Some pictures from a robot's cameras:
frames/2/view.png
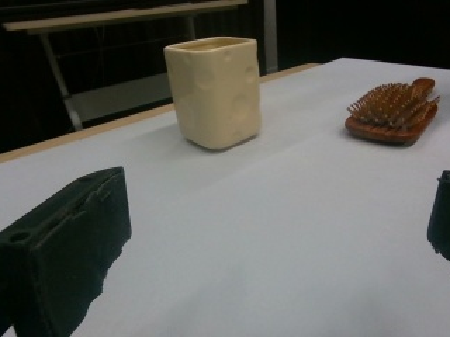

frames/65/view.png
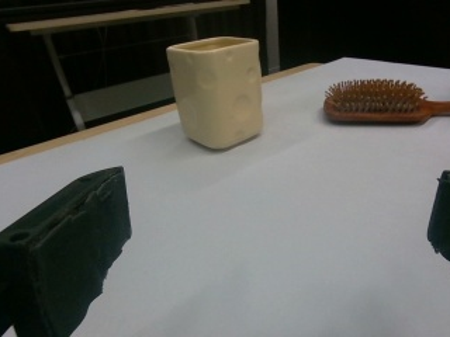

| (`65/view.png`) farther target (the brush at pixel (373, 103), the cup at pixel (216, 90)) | The brush. |
